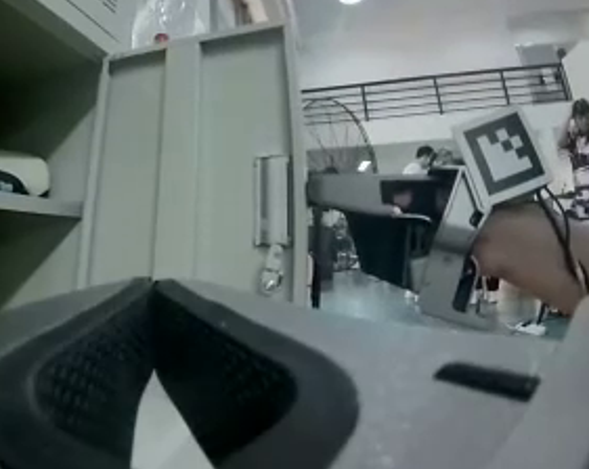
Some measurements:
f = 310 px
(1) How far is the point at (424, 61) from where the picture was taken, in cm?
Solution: 651.8 cm
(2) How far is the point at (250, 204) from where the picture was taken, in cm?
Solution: 33.1 cm
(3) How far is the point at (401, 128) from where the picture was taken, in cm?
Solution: 676.6 cm
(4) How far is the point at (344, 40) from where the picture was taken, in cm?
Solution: 616.4 cm
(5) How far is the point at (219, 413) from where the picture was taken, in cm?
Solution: 9.3 cm
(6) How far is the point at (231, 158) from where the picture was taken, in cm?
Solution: 33.0 cm
